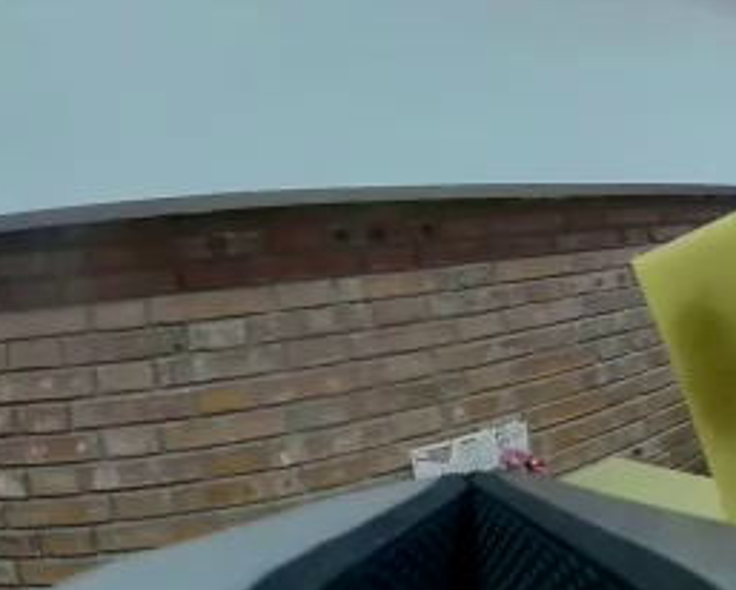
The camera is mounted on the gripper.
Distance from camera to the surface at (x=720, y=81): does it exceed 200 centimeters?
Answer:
No
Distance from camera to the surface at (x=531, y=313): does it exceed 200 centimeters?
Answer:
No
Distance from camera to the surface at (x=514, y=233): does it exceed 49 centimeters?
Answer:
Yes
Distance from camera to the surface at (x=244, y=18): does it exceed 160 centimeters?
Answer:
No
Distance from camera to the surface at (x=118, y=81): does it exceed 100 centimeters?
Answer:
No
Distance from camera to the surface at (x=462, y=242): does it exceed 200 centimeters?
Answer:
No
